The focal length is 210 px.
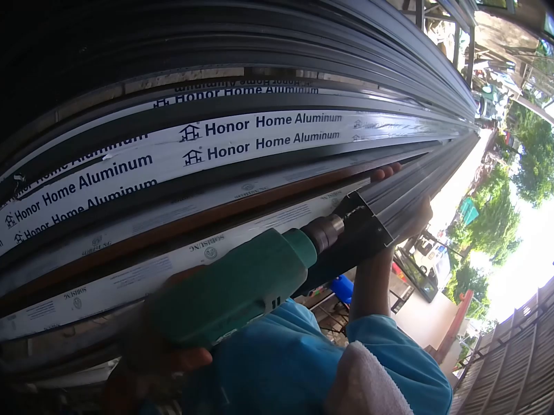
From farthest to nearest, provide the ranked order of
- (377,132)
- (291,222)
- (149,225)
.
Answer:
(377,132) > (291,222) > (149,225)

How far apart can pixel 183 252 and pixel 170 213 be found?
4.8 centimetres

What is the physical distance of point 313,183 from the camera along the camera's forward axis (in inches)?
11.75

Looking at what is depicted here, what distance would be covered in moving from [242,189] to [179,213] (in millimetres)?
82

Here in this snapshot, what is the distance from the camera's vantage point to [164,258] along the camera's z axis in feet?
0.715

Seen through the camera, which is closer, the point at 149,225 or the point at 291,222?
the point at 149,225

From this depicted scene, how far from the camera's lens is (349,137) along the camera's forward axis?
0.959 ft

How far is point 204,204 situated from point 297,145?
0.428 ft

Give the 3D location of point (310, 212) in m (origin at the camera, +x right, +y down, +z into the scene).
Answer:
(0.047, 0.007, 0.298)

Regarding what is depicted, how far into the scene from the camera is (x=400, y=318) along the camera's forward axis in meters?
3.210

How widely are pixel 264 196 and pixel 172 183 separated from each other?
0.358 feet

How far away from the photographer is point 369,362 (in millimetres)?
132

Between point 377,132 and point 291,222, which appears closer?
point 291,222

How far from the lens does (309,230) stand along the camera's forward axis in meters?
0.206

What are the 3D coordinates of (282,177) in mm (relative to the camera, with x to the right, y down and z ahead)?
(7, -40, 281)

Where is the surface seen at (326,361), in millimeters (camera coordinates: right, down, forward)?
(54, 173, 189)

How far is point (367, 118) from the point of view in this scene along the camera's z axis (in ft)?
0.964

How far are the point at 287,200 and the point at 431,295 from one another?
565.8 cm

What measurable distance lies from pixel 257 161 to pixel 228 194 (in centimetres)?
5.5

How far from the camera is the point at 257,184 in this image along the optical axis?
0.268 meters

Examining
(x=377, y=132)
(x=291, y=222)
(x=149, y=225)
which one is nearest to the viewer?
(x=149, y=225)

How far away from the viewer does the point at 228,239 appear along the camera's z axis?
0.828ft
